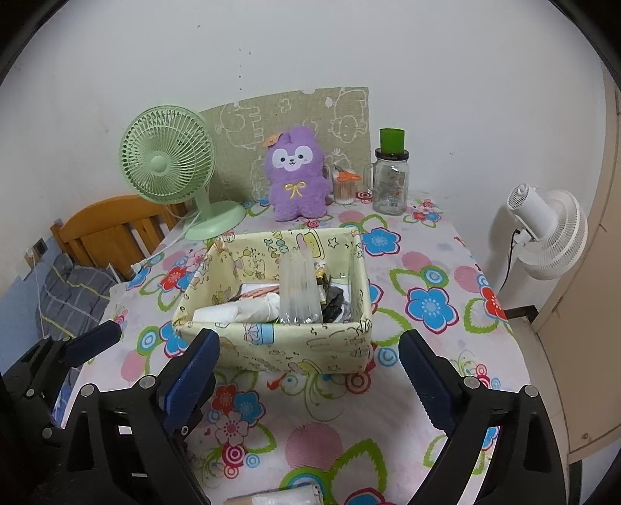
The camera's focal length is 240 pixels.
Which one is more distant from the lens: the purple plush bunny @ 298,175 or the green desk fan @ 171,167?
Of the purple plush bunny @ 298,175 and the green desk fan @ 171,167, the one sitting further away is the purple plush bunny.
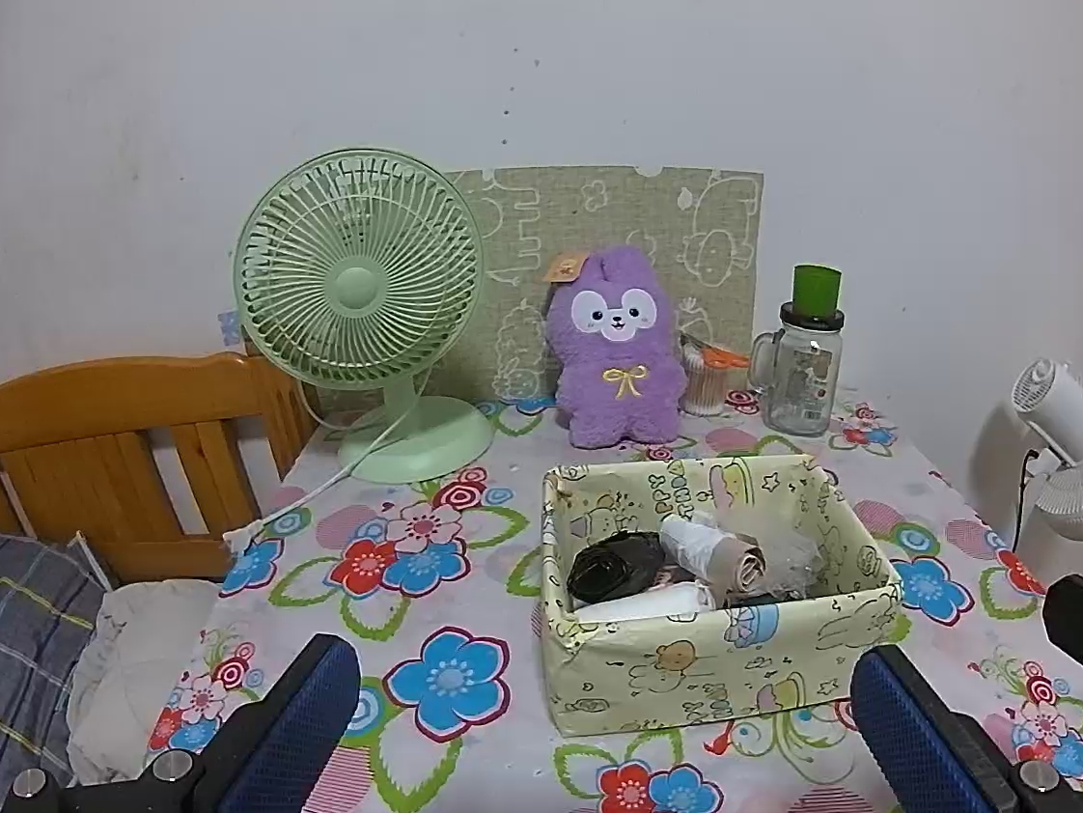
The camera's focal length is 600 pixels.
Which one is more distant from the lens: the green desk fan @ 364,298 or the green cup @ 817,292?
Of the green desk fan @ 364,298 and the green cup @ 817,292, the one sitting further away is the green cup.
